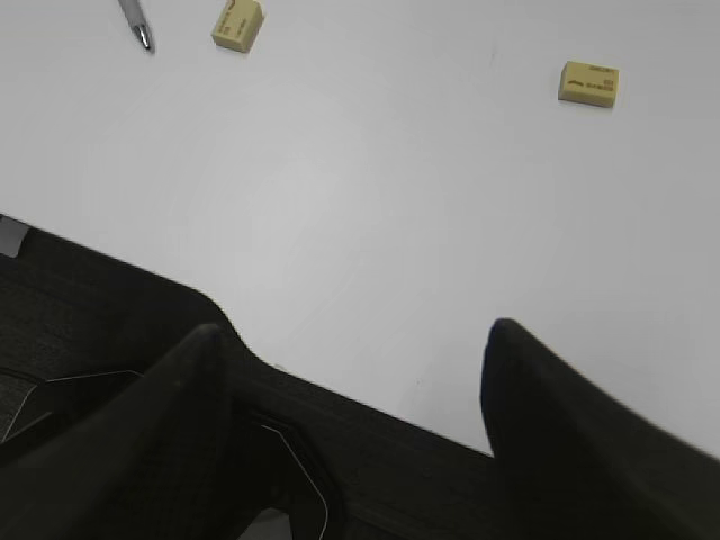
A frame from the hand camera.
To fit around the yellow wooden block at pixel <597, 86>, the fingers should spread 2.3 centimeters.
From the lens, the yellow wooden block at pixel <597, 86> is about 33.7 centimeters away.
